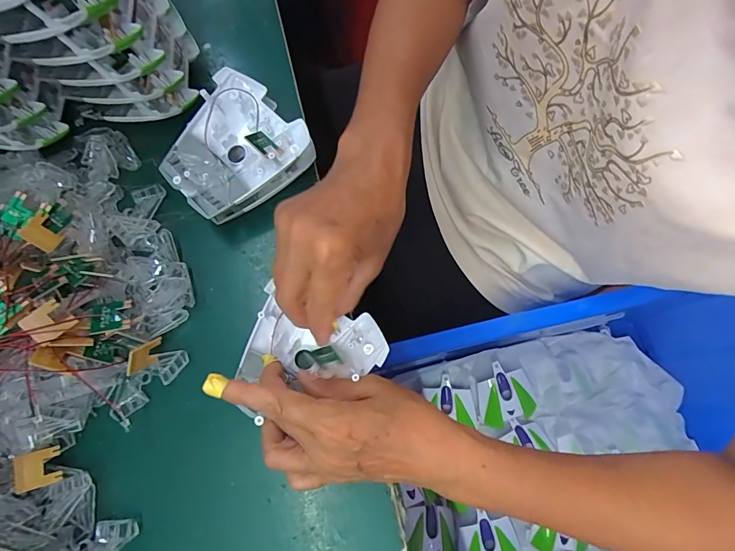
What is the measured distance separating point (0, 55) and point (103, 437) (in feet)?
1.03

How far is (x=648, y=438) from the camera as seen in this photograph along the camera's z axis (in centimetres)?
64.4

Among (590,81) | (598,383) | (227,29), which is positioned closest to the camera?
(590,81)

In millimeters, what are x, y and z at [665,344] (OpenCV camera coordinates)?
(493, 113, 664)

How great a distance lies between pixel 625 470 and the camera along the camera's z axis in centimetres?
26.1

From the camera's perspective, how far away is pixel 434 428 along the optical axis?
25.8cm

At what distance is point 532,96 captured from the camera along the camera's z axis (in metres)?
0.30

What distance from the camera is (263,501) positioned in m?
0.30

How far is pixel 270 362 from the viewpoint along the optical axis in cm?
30.1

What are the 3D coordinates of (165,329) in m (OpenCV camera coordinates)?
(-0.161, 0.043, 0.321)

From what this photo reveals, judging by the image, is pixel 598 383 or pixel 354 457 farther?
pixel 598 383

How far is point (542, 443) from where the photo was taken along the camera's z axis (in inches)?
25.41

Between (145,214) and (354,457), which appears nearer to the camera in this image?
(354,457)

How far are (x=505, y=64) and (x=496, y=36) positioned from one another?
21 mm

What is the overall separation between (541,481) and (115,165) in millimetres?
411

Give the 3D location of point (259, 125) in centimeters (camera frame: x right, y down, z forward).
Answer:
(-9.1, -12.7, 34.1)

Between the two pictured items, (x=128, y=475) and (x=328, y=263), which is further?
(x=128, y=475)

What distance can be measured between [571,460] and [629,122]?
0.21 m

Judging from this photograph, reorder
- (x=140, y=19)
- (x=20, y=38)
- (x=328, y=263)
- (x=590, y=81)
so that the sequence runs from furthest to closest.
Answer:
(x=140, y=19), (x=20, y=38), (x=590, y=81), (x=328, y=263)

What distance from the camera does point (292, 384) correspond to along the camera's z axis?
310 millimetres

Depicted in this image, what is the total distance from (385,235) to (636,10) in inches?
6.87

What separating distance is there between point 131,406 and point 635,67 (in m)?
0.40

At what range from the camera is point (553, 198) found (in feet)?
1.11
